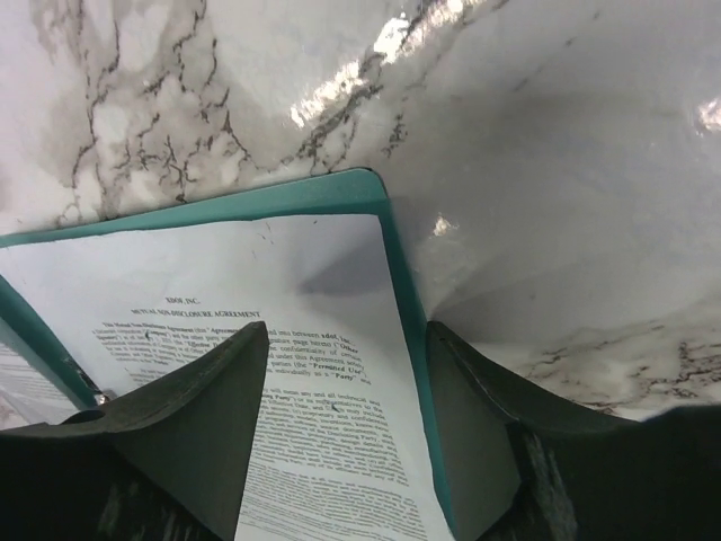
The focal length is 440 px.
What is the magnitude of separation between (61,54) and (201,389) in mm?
135

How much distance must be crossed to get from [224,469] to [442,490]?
135 millimetres

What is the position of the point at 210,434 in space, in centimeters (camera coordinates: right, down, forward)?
(-3.2, 3.4, 9.3)

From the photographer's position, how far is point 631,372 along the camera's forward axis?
0.128m

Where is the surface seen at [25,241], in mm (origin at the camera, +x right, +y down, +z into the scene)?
(-182, -17, 235)

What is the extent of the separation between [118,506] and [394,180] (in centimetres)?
9.6

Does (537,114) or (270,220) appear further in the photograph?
(270,220)

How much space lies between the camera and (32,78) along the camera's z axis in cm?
16.2

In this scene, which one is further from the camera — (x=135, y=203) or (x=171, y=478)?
(x=135, y=203)

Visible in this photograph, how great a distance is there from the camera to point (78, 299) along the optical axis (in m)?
0.245

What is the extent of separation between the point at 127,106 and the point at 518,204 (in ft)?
0.434

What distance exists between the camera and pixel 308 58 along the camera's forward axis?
0.376 ft

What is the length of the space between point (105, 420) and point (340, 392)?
12.9 cm

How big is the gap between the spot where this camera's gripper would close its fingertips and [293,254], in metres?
0.033

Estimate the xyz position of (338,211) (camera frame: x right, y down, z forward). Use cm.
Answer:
(-0.8, -1.9, 13.8)

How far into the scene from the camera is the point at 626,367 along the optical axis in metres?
0.128

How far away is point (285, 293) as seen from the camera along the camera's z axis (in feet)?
0.558

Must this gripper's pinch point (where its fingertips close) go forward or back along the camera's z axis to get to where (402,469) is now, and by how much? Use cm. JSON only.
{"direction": "forward", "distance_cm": 5.9}

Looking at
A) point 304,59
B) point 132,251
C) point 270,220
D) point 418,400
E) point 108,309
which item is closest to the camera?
point 304,59

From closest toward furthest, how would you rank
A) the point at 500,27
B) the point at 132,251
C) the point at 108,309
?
the point at 500,27
the point at 132,251
the point at 108,309

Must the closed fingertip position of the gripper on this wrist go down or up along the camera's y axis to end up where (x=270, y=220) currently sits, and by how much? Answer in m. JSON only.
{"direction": "up", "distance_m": 0.038}

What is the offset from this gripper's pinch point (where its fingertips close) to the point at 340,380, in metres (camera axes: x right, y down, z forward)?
(-0.004, 0.026, 0.038)

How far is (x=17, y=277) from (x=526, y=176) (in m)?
0.293

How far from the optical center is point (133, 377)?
273 mm

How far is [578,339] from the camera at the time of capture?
0.424 ft

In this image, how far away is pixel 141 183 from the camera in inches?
6.68

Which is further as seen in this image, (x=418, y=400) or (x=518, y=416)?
(x=418, y=400)
